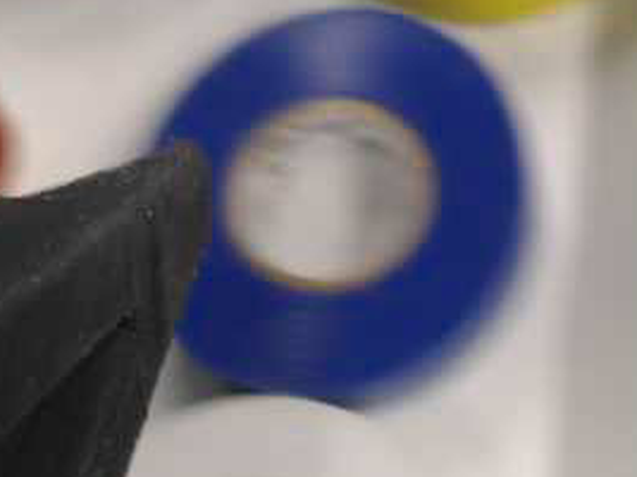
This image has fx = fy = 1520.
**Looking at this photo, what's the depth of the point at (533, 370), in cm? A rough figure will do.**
28 cm

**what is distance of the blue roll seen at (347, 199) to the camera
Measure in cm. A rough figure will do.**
29 cm

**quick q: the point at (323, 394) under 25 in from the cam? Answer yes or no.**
yes

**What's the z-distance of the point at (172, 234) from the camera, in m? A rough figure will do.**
0.16 m

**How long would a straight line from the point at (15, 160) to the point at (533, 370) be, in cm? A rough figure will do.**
11 cm

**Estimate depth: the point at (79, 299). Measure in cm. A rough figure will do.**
13 cm

